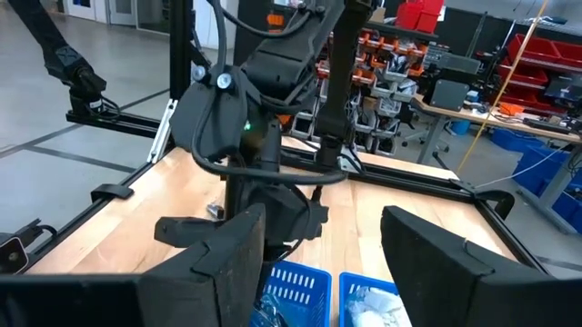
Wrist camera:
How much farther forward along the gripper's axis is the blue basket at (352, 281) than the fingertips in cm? approx. 18.1 cm
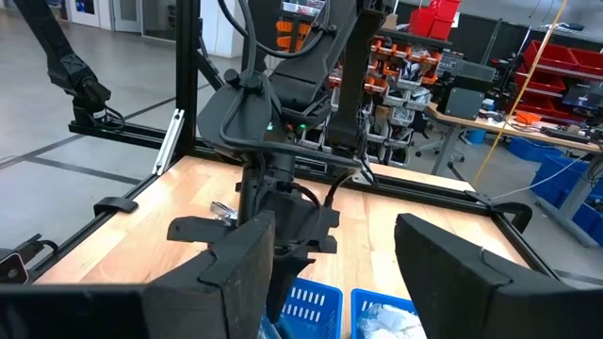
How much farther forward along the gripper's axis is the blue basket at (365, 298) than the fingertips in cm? approx. 17.7 cm
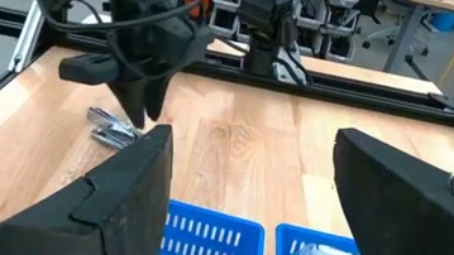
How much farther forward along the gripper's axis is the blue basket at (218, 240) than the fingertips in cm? approx. 18.6 cm
